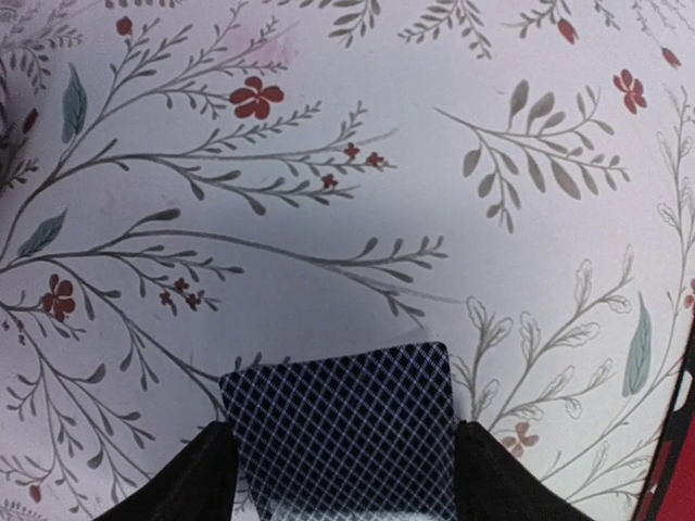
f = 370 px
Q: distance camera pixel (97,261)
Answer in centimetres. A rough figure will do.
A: 10 cm
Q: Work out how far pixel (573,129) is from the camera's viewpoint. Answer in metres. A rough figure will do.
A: 0.10 m
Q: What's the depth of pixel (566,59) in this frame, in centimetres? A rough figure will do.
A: 10 cm
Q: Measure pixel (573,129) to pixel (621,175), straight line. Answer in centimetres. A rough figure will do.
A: 2 cm
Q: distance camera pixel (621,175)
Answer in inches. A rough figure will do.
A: 4 in
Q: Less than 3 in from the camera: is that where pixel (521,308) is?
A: no
